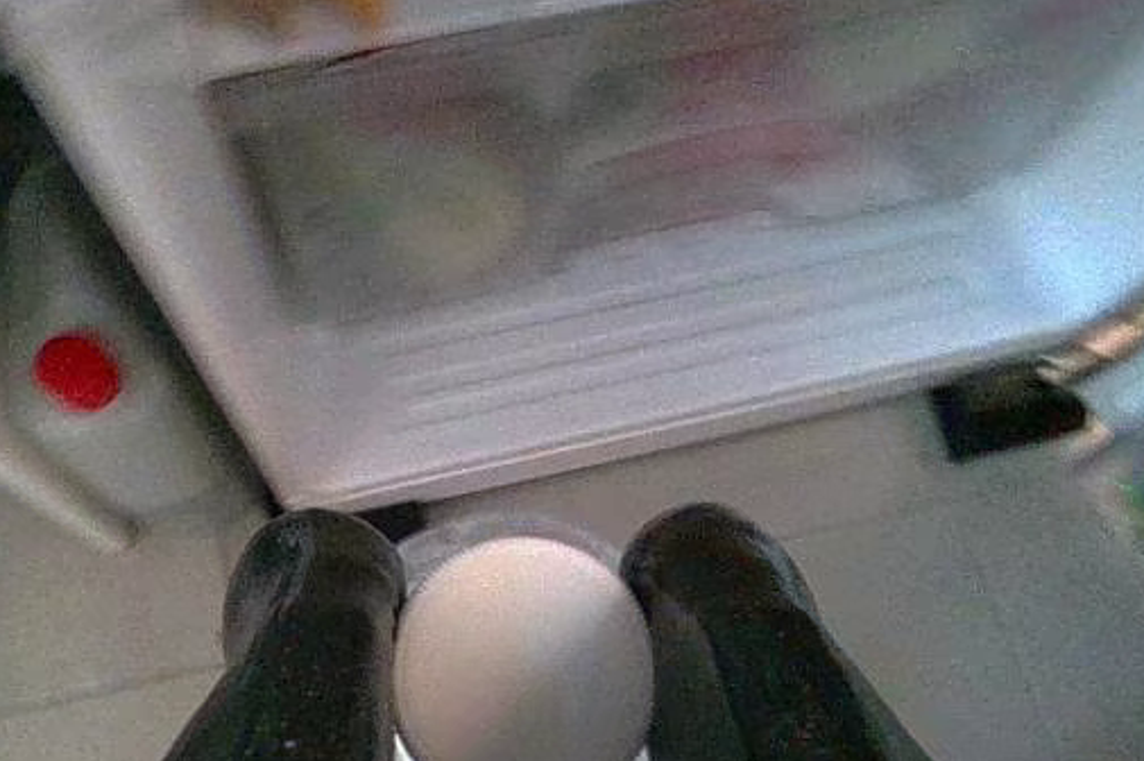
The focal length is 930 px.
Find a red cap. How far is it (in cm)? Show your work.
Position in the image: (73, 368)
Endpoints: (49, 340), (110, 401)
Span in pixels = sqrt((110 - 49)^2 + (401 - 340)^2) = 86 px
Physical span ≈ 4.2 cm
Distance = focal length * physical span / span in pixels = 930 * 4.2 / 86 = 45.4 cm
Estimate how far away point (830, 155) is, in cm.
60.5
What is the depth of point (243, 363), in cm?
46.7
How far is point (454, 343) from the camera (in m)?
0.64
